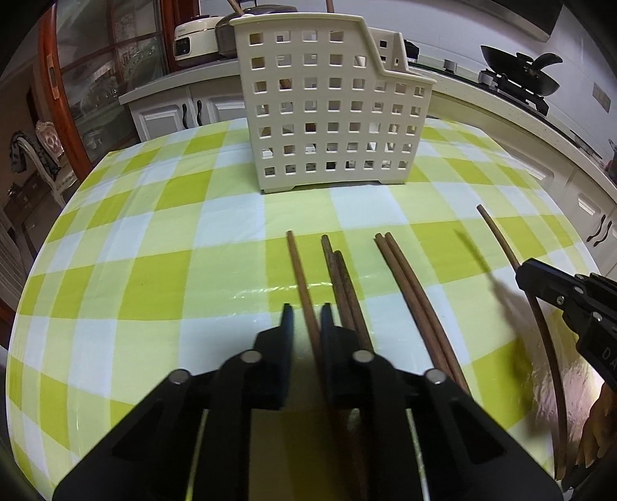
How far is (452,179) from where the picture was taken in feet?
0.746

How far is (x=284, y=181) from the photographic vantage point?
196 mm

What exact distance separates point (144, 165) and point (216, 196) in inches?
7.17

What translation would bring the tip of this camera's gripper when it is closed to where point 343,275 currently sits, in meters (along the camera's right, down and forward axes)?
(0.023, -0.021, 0.018)

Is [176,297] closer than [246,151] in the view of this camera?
Yes

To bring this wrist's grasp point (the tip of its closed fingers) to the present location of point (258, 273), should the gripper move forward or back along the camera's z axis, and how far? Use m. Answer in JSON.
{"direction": "forward", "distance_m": 0.022}

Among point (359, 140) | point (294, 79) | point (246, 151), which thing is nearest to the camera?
point (294, 79)

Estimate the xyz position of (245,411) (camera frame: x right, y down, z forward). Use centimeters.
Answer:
(-1.7, 4.2, 5.2)

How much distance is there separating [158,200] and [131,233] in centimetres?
4.7

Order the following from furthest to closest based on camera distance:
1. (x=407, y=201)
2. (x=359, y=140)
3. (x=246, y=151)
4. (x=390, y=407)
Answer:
1. (x=246, y=151)
2. (x=407, y=201)
3. (x=359, y=140)
4. (x=390, y=407)

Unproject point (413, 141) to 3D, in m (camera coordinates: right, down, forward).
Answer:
(0.091, -0.097, 0.175)

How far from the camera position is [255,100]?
0.136 meters

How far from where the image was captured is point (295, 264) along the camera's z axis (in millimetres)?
156

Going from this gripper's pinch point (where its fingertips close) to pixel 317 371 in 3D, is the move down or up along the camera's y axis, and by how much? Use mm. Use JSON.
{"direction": "down", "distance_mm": 26}

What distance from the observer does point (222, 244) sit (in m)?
0.168

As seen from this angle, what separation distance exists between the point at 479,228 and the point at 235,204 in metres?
0.224

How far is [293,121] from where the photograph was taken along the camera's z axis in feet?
0.505

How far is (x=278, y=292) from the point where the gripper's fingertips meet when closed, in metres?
0.024

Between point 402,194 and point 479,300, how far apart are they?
11.8 centimetres

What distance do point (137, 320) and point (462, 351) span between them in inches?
8.32

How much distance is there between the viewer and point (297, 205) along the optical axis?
19.4 centimetres

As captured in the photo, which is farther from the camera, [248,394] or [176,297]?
[176,297]

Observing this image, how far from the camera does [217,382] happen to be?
6.0 centimetres

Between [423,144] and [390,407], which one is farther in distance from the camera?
[423,144]

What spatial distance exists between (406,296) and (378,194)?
0.338 ft

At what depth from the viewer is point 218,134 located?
11.94 inches

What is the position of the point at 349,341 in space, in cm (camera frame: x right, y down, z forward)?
(1.7, 3.5, 9.0)
